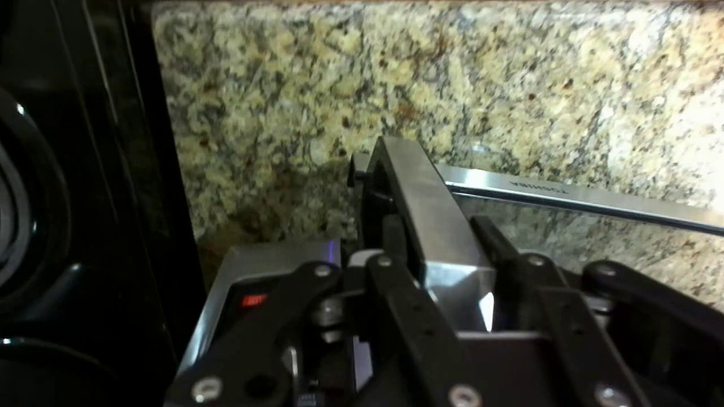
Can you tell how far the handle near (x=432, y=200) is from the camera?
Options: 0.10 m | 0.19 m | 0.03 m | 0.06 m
0.19 m
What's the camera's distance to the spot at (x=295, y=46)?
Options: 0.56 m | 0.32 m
0.32 m
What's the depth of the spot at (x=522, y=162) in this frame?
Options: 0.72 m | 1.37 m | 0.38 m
0.38 m
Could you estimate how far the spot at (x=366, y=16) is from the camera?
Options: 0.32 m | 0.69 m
0.32 m
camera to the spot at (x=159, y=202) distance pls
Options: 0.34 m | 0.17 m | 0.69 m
0.34 m
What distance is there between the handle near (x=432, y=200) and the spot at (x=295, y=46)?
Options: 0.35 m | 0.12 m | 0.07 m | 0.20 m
0.20 m
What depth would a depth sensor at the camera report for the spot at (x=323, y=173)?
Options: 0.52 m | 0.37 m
0.37 m
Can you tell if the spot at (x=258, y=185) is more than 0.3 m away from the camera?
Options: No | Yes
Yes
